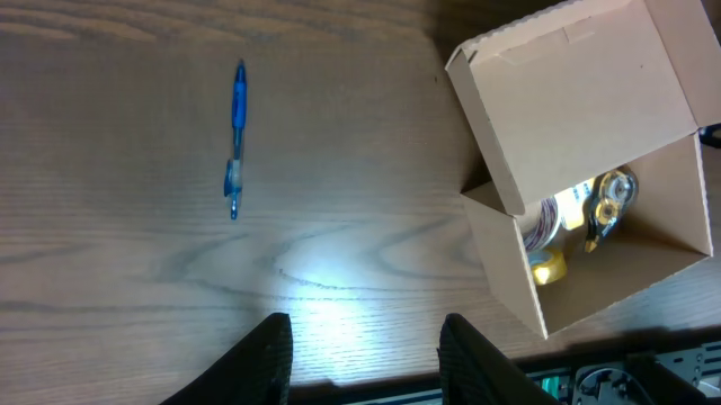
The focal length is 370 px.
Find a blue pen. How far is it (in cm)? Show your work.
Pixel: (233, 187)
Endpoints: (231, 218), (240, 62)
Size in pixels = √((240 - 231)² + (218 - 62)²) = 156 px
True size ≈ 14.6 cm
Depth = focal length · true size / size in pixels = 370 · 14.6 / 156 = 34.6 cm
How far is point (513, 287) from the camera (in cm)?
36.6
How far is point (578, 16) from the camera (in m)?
0.30
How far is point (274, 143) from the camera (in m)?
0.35
